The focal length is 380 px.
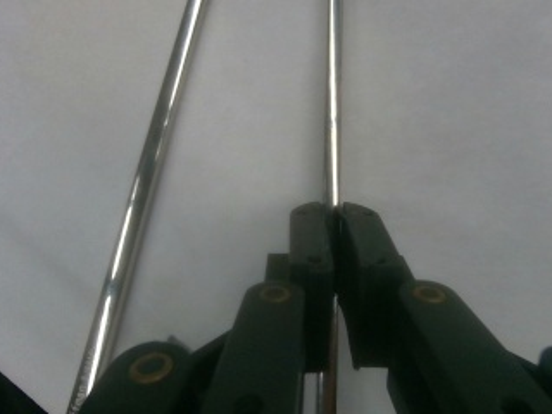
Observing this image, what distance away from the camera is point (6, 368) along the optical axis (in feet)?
0.406

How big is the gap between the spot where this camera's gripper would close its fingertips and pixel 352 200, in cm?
1.3

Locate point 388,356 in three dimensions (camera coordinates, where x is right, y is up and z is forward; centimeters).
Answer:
(2.2, -2.9, 7.1)

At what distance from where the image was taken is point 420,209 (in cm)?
11.5

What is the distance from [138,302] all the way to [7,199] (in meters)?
0.052

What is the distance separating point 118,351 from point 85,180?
55mm

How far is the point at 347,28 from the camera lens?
11.3 centimetres

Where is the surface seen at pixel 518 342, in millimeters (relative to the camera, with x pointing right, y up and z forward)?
(78, -44, 116)

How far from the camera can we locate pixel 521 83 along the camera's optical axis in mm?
111

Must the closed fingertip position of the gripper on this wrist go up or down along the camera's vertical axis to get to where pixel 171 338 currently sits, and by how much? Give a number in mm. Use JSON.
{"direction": "down", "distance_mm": 35}

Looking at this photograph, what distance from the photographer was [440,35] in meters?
0.112

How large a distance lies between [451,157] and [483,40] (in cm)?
3.7

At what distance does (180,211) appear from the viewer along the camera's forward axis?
0.119 metres

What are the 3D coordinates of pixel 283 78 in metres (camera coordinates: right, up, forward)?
(0.003, 0.039, 0.115)

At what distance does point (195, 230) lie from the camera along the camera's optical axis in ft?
0.390

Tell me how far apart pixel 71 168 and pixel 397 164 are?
0.332 feet

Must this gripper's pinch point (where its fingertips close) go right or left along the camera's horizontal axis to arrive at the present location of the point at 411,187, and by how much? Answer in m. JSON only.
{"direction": "right", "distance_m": 0.027}

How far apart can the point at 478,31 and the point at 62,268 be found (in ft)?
0.488

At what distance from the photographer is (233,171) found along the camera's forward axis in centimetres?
11.7

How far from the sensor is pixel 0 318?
0.403ft

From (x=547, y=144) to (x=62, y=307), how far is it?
0.529ft

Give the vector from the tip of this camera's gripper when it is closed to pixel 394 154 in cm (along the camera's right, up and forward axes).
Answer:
(2.1, 2.3, 0.3)
